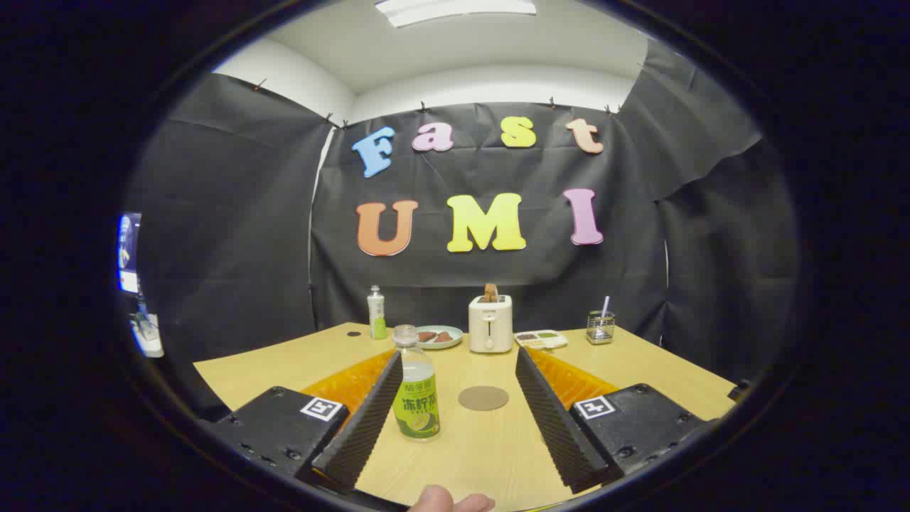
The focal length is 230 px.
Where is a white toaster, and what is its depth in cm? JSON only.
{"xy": [490, 323], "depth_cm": 60.2}
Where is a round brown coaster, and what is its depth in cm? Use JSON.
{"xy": [483, 398], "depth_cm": 33.9}
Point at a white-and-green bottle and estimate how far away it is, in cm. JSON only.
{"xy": [376, 313], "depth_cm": 72.6}
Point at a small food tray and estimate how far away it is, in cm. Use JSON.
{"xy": [542, 339], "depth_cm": 63.4}
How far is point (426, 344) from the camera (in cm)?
63.4
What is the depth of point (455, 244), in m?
0.953
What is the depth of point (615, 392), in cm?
6.3
